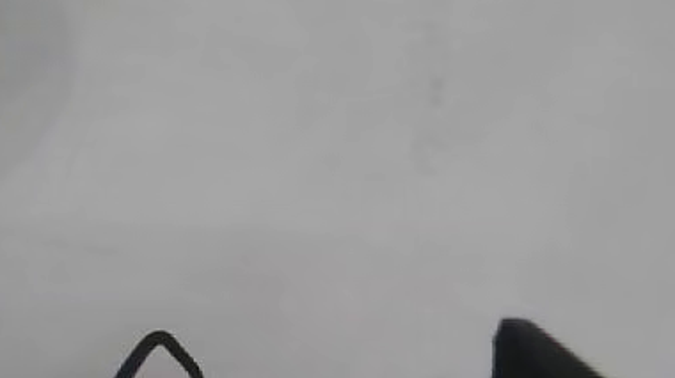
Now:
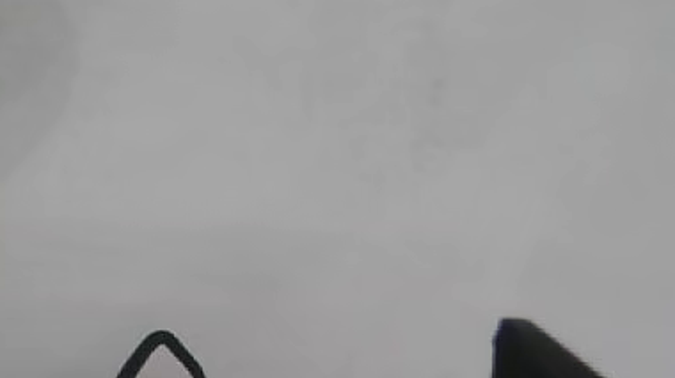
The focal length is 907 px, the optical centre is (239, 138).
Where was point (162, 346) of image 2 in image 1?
[160, 347]
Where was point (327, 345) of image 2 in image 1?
[325, 345]
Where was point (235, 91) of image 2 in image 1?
[234, 91]
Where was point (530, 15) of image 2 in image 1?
[529, 15]
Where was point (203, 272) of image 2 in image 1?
[202, 272]
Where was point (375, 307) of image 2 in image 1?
[373, 307]
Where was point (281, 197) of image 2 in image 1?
[280, 197]
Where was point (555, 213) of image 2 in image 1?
[553, 214]
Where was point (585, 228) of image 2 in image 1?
[583, 228]
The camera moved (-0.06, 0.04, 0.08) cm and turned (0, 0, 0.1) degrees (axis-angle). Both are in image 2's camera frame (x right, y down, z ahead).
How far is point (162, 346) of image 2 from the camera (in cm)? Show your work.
Same point in image 1: (160, 347)
Lens distortion: small
Without the rotation = (160, 347) rotated by (0, 0, -0.1) degrees = (160, 347)
Parallax in x = 160 - 162 = -2 px, too small to triangulate
Estimated depth ≈ 35.4 cm
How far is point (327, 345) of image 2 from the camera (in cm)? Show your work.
Same point in image 1: (325, 345)
Lens distortion: small
Without the rotation = (325, 345) rotated by (0, 0, -0.1) degrees = (325, 345)
Parallax in x = 325 - 327 = -2 px, too small to triangulate
Estimated depth ≈ 35.4 cm
